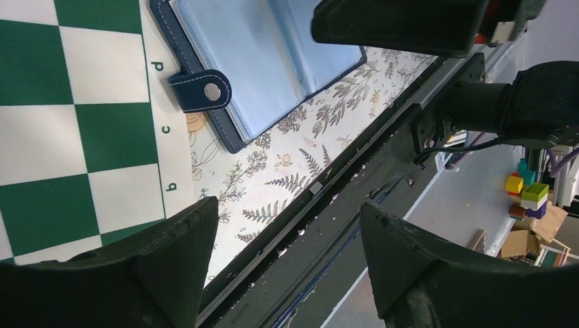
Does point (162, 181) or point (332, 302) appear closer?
point (162, 181)

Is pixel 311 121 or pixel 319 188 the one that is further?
pixel 319 188

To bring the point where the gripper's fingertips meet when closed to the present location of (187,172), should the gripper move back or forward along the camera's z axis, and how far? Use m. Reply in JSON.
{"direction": "forward", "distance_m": 0.045}

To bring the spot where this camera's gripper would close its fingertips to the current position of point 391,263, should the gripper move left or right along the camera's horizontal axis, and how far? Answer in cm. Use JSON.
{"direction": "right", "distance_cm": 3.7}

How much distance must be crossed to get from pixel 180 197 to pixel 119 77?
8.0 centimetres

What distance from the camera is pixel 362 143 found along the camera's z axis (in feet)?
1.033

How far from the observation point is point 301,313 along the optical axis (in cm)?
29.6

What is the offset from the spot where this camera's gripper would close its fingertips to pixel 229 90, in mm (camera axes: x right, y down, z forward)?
(-31, -60, 10)

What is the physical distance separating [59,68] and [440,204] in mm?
482

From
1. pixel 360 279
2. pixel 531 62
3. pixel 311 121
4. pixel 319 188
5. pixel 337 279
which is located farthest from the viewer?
pixel 531 62

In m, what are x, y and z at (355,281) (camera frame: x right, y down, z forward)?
(0.077, 0.136, 0.347)

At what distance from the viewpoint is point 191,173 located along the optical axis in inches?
7.74

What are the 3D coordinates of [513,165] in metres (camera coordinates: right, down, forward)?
(0.517, -0.005, 0.675)

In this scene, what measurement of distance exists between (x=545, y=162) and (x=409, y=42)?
86.7 cm

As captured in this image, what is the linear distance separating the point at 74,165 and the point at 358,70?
0.784ft

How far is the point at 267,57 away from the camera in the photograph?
205 millimetres

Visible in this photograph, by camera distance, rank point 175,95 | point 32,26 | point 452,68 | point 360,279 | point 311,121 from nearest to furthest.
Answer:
point 32,26, point 175,95, point 311,121, point 360,279, point 452,68

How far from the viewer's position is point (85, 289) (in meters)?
0.055

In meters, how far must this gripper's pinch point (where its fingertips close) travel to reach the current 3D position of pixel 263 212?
0.098

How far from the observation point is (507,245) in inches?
110.32

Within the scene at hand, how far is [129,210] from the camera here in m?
0.177

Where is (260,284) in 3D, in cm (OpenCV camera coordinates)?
(-2.7, 10.3, 25.7)

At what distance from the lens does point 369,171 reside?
32.5 cm

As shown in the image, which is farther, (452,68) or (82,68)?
(452,68)

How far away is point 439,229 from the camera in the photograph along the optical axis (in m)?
0.478

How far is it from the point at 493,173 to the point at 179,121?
2.095 feet

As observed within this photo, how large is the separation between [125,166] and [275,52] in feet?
0.407
